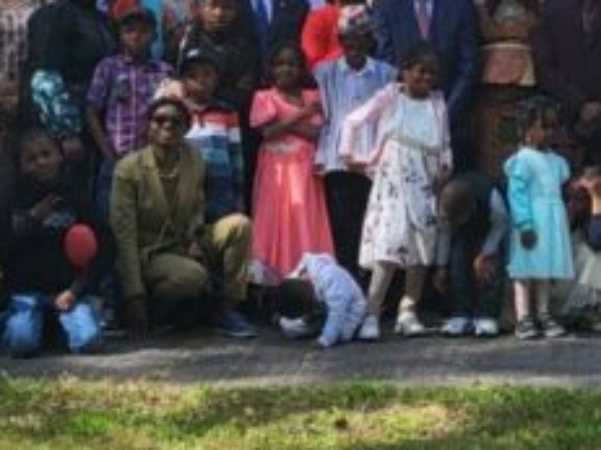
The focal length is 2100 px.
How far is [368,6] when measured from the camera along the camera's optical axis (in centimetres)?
1045

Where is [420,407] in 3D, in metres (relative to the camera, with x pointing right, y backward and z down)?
(0.45, -7.89, 0.68)

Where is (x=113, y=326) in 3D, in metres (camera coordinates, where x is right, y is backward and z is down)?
(-0.85, -9.94, 0.46)

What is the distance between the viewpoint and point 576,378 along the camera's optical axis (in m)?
8.54

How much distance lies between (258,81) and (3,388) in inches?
97.7

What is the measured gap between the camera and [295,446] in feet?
23.7

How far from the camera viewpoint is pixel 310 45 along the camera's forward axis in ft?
34.2

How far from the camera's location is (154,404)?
8056 millimetres

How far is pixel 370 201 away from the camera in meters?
9.91

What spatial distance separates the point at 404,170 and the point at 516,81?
0.86 metres

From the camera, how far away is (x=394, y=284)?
35.1ft

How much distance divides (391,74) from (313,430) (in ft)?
10.0

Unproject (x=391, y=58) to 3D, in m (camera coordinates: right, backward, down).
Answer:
(0.45, -10.37, -0.82)

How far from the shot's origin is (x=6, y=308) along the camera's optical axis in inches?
378

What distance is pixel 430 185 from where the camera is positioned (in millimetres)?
9878

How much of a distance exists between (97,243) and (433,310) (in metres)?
1.67
